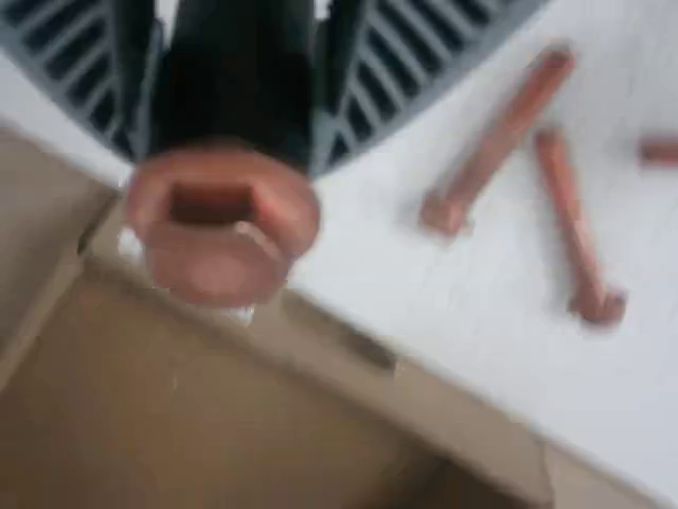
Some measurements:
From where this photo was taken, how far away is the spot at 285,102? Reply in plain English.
The estimated depth of the spot at 285,102 from the camera is 11.0 centimetres.

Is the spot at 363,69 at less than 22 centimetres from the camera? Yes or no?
Yes

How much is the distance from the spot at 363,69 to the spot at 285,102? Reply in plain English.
The spot at 363,69 and the spot at 285,102 are 2.1 centimetres apart.

